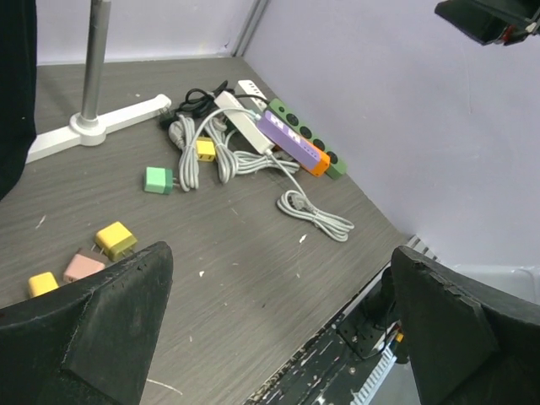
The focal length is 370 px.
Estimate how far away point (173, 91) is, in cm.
82.6
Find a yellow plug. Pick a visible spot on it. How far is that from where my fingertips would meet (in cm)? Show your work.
Where the fingertips would meet: pixel (280, 248), depth ≈ 14.9 cm
Yellow plug: pixel (116, 242), depth ≈ 52.0 cm
Ahead = object depth - fingertip depth = 52.0 - 14.9 = 37.1 cm
Right of the fingertips ≈ -24.1 cm
Down from the fingertips ≈ 3.6 cm
Distance = sqrt(ahead^2 + right^2 + down^2) = sqrt(37.1^2 + (-24.1)^2 + 3.6^2) = 44.4 cm
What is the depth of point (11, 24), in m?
0.38
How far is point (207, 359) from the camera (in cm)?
51.3
